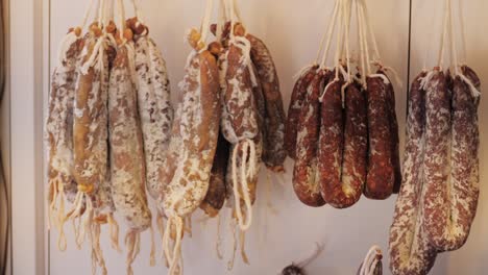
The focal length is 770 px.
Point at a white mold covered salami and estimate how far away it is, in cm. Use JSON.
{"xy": [127, 146], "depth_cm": 103.3}
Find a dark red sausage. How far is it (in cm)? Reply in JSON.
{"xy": [310, 145], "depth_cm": 101.3}
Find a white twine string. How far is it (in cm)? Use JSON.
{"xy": [243, 182], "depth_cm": 100.0}
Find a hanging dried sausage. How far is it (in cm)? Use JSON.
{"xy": [453, 154], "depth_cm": 98.6}
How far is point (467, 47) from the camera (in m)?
1.110
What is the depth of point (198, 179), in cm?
98.4
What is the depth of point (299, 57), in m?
1.150
